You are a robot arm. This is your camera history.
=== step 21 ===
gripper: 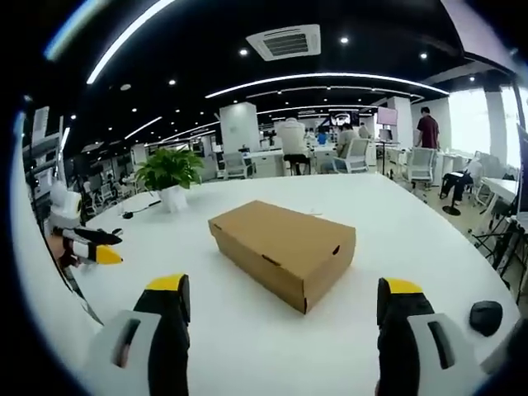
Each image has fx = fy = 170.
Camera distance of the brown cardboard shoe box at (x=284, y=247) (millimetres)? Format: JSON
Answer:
{"answer_mm": 265}
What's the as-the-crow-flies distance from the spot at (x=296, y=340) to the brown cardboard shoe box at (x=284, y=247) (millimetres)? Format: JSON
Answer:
{"answer_mm": 149}
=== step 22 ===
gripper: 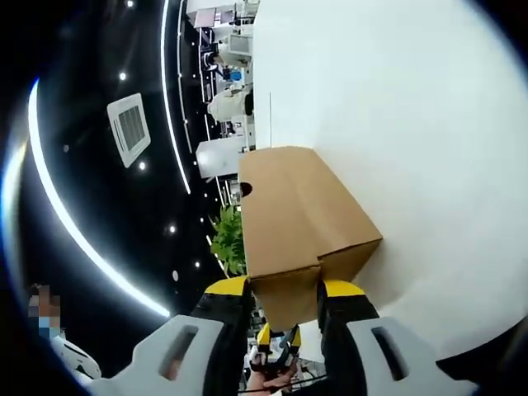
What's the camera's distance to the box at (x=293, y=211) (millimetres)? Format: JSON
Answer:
{"answer_mm": 133}
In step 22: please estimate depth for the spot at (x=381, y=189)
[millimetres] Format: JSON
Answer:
{"answer_mm": 122}
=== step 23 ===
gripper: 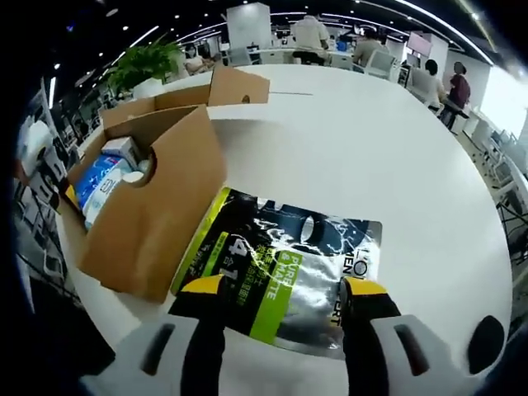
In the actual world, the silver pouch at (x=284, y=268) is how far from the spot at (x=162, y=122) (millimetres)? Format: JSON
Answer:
{"answer_mm": 192}
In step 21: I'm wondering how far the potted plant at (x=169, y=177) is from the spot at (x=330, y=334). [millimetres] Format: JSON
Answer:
{"answer_mm": 831}
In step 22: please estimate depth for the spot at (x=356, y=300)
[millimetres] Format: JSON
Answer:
{"answer_mm": 76}
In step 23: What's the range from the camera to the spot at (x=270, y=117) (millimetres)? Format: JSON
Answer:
{"answer_mm": 285}
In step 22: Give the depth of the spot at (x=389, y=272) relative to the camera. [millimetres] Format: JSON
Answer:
{"answer_mm": 116}
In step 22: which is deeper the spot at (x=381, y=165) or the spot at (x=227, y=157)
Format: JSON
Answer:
{"answer": "spot at (x=227, y=157)"}
